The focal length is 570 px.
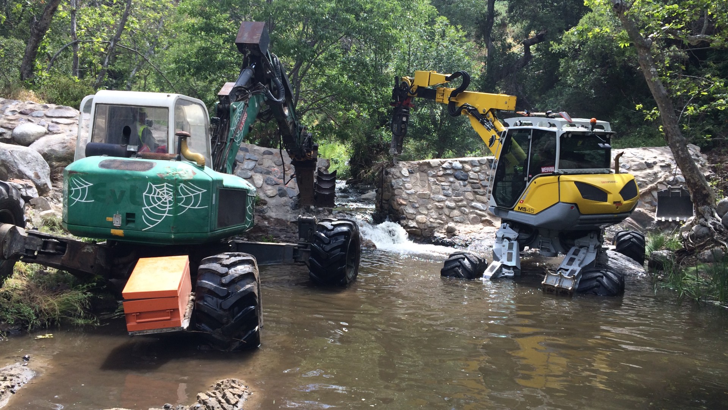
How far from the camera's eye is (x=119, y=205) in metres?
5.33

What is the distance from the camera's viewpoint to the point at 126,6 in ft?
59.6

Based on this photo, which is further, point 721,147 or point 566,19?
point 566,19

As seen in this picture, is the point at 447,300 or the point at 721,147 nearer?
the point at 447,300

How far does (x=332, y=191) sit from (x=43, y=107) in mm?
6964

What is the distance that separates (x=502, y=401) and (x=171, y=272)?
2918 mm

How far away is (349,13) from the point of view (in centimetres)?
1582

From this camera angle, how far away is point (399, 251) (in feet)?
41.2

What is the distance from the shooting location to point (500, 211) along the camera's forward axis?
10500 millimetres

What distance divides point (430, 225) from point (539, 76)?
13.7 meters

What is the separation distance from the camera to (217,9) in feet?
51.6

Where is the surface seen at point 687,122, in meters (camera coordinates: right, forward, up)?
(9.12, 15.93, 2.33)

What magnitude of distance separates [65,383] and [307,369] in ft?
6.20

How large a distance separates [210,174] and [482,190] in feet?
34.7

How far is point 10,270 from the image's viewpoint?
6.19 meters

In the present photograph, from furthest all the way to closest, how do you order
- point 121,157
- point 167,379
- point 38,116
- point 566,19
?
point 566,19 → point 38,116 → point 121,157 → point 167,379

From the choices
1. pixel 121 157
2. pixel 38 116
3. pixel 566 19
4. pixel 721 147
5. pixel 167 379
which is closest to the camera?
pixel 167 379

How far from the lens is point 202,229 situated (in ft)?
18.4

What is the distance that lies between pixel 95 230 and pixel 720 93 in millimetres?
12587

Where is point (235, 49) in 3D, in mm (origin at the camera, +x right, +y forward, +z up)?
(-3628, 15984, 4400)

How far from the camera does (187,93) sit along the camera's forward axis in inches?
735

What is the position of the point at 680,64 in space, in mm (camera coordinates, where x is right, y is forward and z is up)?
(9008, 16078, 3995)

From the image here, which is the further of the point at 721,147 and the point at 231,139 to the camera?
the point at 721,147
